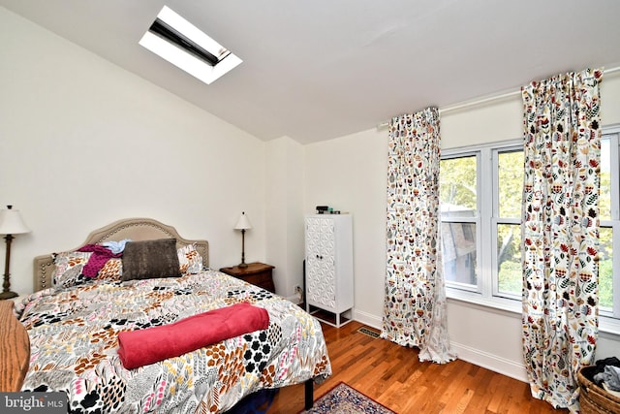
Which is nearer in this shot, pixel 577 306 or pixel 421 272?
pixel 577 306

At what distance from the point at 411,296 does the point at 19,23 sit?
438 centimetres

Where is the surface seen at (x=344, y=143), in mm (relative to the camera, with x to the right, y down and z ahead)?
(451, -838, 3404)

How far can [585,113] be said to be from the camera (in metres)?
1.80

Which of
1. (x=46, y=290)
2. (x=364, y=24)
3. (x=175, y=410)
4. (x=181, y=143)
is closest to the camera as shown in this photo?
(x=175, y=410)

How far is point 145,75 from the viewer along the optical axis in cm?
285

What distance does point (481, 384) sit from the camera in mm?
2070

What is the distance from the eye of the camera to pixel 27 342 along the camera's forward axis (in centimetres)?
102

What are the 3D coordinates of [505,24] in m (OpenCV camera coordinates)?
(1.18, -1.10, 1.58)

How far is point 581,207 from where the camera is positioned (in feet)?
5.92

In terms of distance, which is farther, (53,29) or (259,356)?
(53,29)

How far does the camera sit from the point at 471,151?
2445 mm

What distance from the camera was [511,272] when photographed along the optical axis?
2277 millimetres

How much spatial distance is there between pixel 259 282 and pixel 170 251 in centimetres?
121

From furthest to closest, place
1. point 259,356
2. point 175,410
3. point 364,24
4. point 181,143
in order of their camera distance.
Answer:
point 181,143 > point 364,24 > point 259,356 > point 175,410

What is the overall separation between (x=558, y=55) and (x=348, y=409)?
110 inches

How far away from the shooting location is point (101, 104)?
8.76ft

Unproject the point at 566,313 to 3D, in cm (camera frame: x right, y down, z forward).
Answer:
(183, 76, 185)

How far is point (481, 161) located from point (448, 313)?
146 centimetres

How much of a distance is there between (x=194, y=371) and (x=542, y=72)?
2.91m

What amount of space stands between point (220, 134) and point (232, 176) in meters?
0.59

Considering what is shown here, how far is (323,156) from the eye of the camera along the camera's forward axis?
3.67 meters

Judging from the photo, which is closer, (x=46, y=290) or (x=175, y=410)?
(x=175, y=410)
